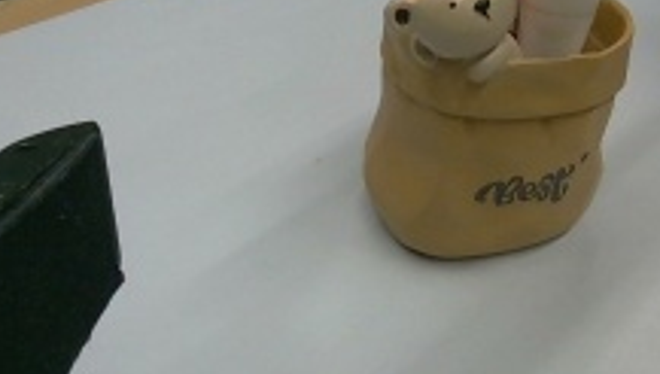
Q1. The spot at pixel (144, 10) is it farther from camera than the spot at pixel (354, 348)?
A1. Yes

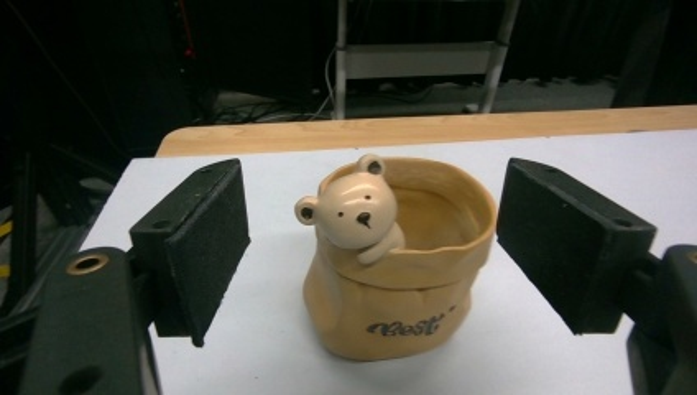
Q2. The spot at pixel (193, 129) is it farther from camera than the spot at pixel (38, 139)?
A2. No

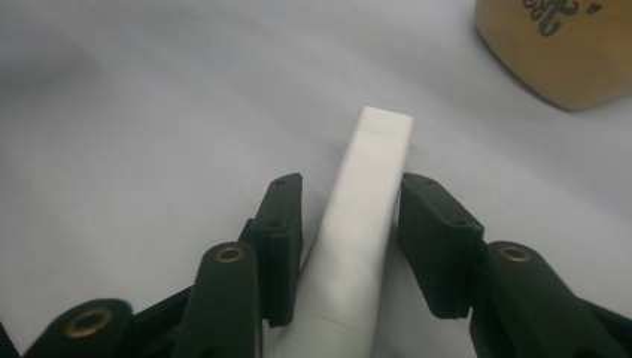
Q3. The spot at pixel (166, 246) is it farther from camera than the spot at pixel (228, 79)?
A3. No

